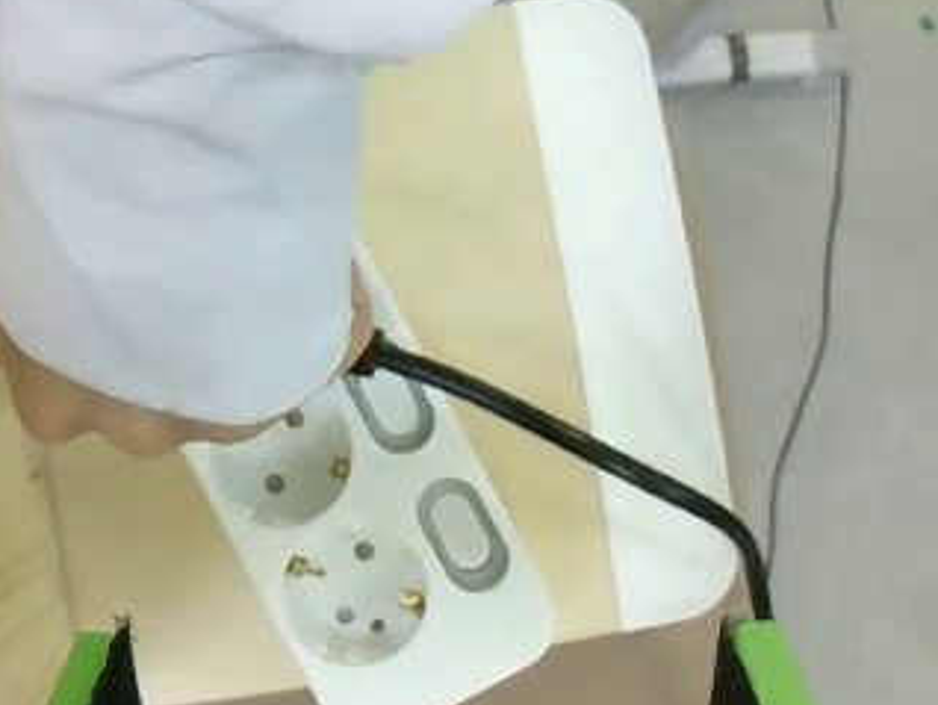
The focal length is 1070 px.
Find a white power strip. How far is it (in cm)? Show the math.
Location: (361, 514)
Opposite edges: (265, 607), (491, 485)
Size in the image = sqrt((491 - 265)^2 + (607 - 485)^2) = 257 px
True size ≈ 6.9 cm
Depth = focal length * true size / size in the image = 1070 * 6.9 / 257 = 28.7 cm
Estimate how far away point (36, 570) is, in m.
0.30
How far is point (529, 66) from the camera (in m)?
0.33
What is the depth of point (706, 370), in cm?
32.7
